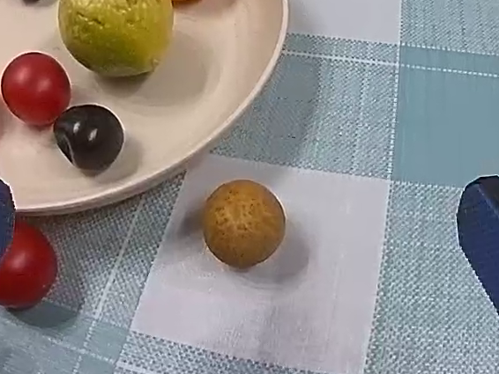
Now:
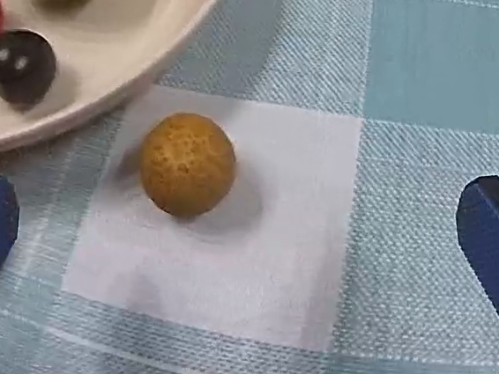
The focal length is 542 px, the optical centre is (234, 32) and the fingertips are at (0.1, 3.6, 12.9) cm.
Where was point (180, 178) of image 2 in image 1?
[240, 235]
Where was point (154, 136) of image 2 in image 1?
[215, 200]
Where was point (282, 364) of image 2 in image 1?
out of view
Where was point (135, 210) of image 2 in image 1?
[196, 262]
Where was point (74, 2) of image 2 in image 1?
[134, 79]
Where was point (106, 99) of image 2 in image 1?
[171, 169]
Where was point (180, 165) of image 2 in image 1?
[239, 224]
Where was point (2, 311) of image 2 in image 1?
[79, 350]
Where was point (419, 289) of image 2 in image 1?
[439, 324]
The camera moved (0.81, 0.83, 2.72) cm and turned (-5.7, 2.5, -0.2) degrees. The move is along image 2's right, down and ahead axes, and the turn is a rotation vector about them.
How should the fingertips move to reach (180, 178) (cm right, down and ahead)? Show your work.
In image 1: (240, 235)
Lens distortion: large, but it has little effect on this depth
Without the rotation = (240, 235) rotated by (5.7, -2.5, 0.2) degrees = (216, 176)
Disparity in x = 216 - 180 = 36 px
Pixels from centre = 216 - 234 = -18 px
Depth = (focal length · move right - pixels from centre · move ahead) / disparity = (542 · 0.81 - (-18) · 2.72) / 36 = (439.02 - (-48.96)) / 36 = 487.98 / 36 = 13.6 cm
Right of the camera = (x - centre x) · depth / focal length = (180 - 234) · 13.6 / 542 = -1.4 cm
Down from the camera = (y - centre y) · depth / focal length = (178 - 32) · 13.6 / 542 = 3.7 cm
Offset = (right, down, depth) - fingertips = (-1.4, 3.7, 13.6) - (0.1, 3.6, 12.9) = (-1.5, 0.1, 0.7) cm
Between the fingers? maybe
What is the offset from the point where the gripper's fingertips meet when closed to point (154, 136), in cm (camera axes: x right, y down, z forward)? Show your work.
In image 1: (215, 200)
Lens distortion: small
Without the rotation = (215, 200) rotated by (5.7, -2.5, 0.2) degrees = (192, 143)
Disparity in x = 192 - 154 = 38 px
Pixels from centre = 192 - 234 = -42 px
Depth = (focal length · move right - pixels from centre · move ahead) / disparity = (542 · 0.81 - (-42) · 2.72) / 38 = (439.02 - (-114.24)) / 38 = 553.26 / 38 = 14.6 cm
Right of the camera = (x - centre x) · depth / focal length = (154 - 234) · 14.6 / 542 = -2.2 cm
Down from the camera = (y - centre y) · depth / focal length = (136 - 32) · 14.6 / 542 = 2.8 cm
Offset = (right, down, depth) - fingertips = (-2.2, 2.8, 14.6) - (0.1, 3.6, 12.9) = (-2.3, -0.8, 1.7) cm
Between the fingers? no
